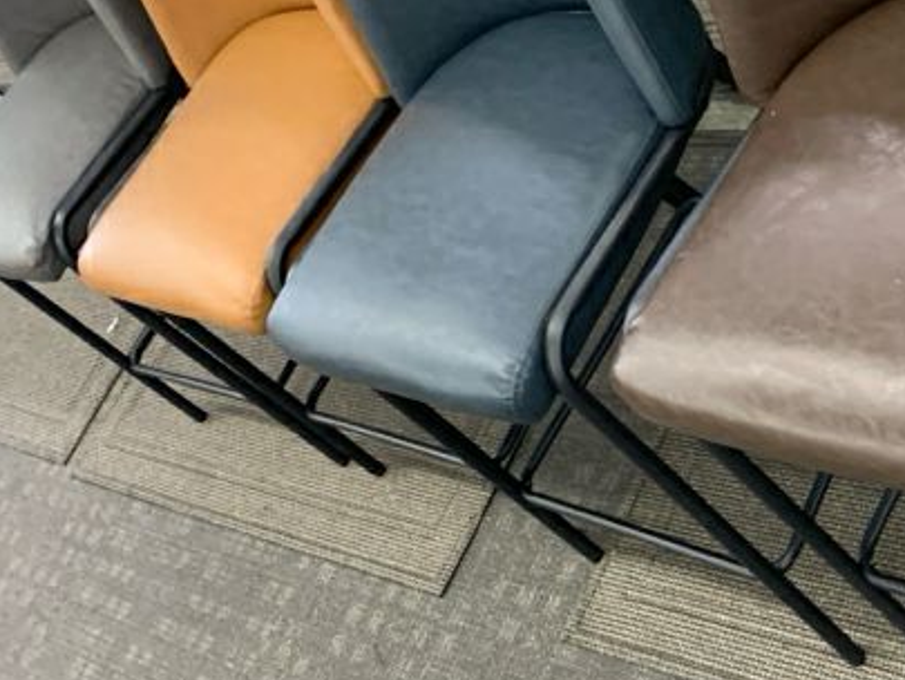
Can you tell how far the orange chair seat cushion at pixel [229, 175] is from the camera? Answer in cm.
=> 249.3 centimetres.
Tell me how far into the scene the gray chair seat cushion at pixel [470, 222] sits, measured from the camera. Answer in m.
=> 2.252 metres.
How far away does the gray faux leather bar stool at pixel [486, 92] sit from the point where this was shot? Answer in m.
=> 2.353 metres.
